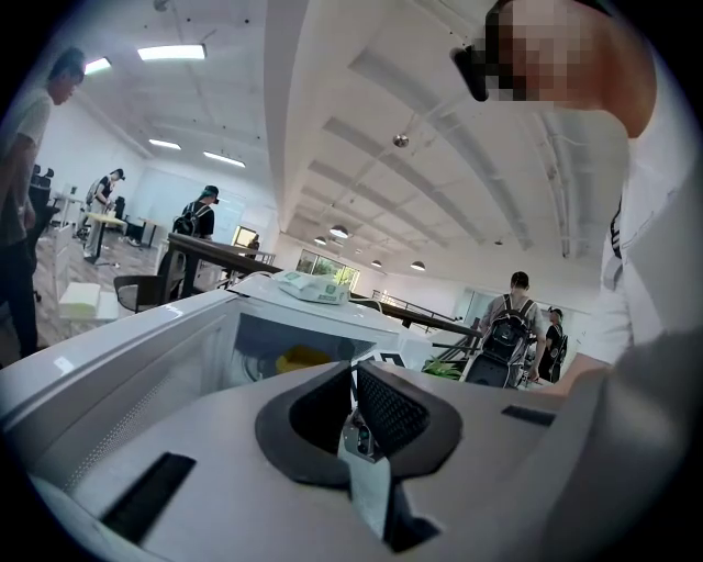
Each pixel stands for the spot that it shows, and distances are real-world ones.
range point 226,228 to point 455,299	8.03 m.
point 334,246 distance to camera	6.69 m.
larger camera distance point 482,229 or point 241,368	Point 482,229.
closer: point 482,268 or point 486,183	Point 486,183.
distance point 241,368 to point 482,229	5.76 m.
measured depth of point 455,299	5.41 m.
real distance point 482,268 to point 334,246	5.53 m.
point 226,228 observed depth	4.33 m.
